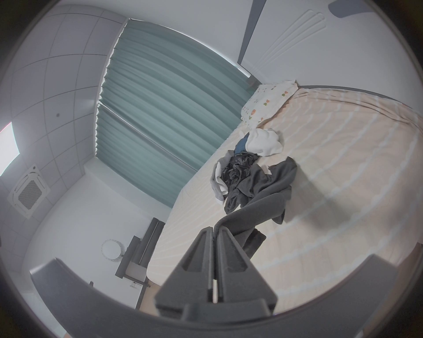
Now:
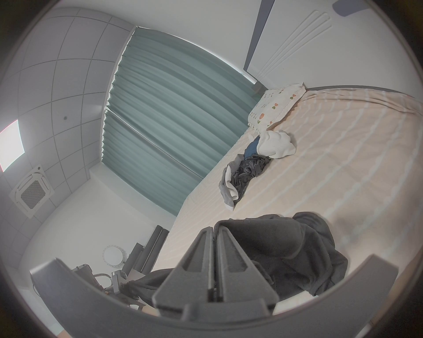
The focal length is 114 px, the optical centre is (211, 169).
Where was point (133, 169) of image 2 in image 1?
[128, 163]
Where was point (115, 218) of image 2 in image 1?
[111, 212]
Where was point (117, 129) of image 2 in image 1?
[111, 123]
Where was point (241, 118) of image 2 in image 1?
[235, 111]
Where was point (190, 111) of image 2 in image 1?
[183, 104]
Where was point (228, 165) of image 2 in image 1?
[218, 161]
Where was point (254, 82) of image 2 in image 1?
[249, 75]
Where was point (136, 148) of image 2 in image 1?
[130, 142]
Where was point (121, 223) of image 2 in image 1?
[117, 217]
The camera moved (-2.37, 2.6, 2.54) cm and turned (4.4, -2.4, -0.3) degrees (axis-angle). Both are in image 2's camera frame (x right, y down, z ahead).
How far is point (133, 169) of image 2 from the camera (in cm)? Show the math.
Match in image 1: (128, 163)
Lens distortion: too large to triangulate
Depth ≈ 237.8 cm
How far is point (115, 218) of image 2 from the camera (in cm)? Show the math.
Match in image 1: (111, 212)
Lens distortion: too large to triangulate
Depth ≈ 221.2 cm
